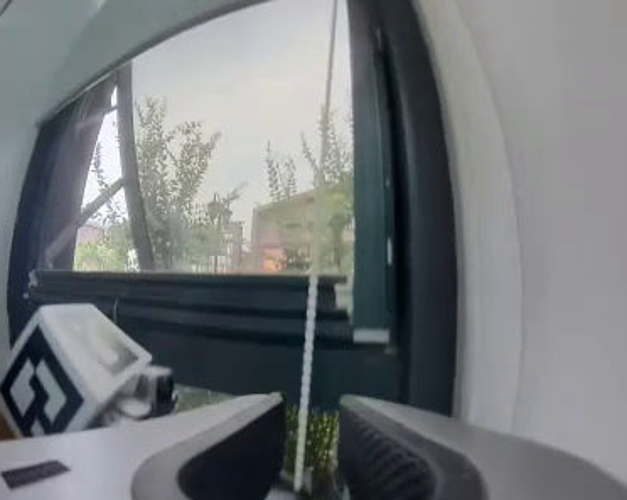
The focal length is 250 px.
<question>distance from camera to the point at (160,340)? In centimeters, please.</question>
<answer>approximately 27.6 centimeters</answer>
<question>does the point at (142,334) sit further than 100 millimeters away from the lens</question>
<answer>yes</answer>
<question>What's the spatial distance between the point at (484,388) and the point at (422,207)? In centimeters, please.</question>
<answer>approximately 13.6 centimeters</answer>
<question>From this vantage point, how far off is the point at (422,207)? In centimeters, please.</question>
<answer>approximately 19.1 centimeters</answer>
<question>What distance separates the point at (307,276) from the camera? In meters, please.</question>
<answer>approximately 0.246 meters</answer>
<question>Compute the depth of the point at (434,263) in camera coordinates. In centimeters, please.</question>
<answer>approximately 18.1 centimeters</answer>
